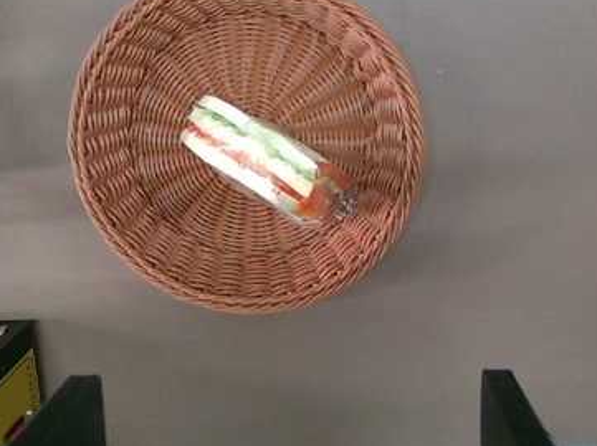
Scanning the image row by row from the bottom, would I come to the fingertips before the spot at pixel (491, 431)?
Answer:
No.
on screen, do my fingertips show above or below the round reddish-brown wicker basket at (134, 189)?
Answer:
Below.
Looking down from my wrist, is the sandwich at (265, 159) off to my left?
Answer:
Yes.
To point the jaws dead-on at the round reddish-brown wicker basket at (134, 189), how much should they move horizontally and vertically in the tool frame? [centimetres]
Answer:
Left by 16.6cm, then down by 5.4cm.
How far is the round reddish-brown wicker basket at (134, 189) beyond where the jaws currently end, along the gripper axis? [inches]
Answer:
16.2in.
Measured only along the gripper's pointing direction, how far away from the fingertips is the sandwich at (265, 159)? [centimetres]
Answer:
32.8cm.
